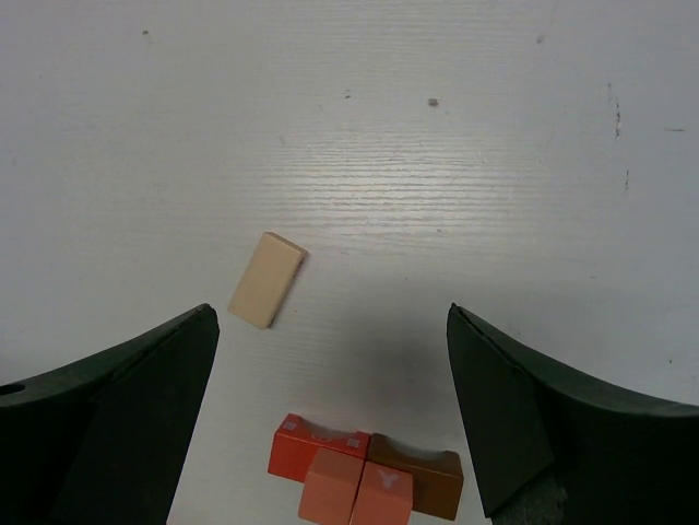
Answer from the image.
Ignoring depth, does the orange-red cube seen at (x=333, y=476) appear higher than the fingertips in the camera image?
no

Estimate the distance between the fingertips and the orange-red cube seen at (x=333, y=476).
0.134 meters

